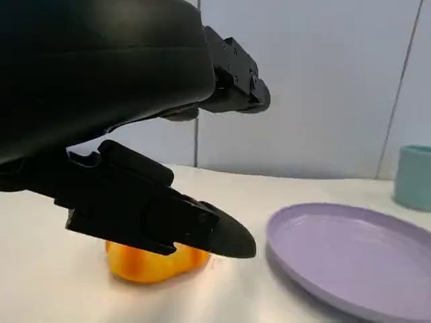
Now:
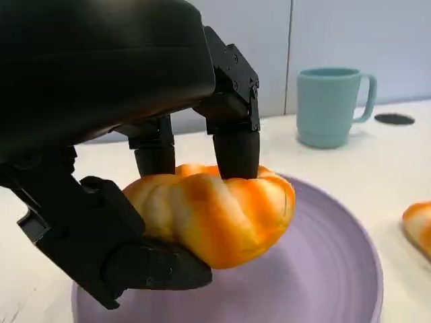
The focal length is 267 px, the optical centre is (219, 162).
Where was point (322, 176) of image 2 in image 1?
hidden
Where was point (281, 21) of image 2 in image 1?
[387, 106]
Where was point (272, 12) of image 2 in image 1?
[380, 99]
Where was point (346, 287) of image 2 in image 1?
out of view
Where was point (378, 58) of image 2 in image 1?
out of view
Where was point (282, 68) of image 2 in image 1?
[381, 141]
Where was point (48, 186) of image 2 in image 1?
on the gripper
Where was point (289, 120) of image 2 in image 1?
[381, 184]
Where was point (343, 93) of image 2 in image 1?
out of view
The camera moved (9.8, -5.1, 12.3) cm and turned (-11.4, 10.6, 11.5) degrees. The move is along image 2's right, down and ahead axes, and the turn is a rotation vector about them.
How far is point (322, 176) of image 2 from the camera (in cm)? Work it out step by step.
In image 1: hidden, so can't triangulate
Estimated depth ≈ 29.6 cm
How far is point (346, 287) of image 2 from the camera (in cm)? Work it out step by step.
In image 1: out of view, so can't triangulate
Estimated depth ≈ 16.5 cm
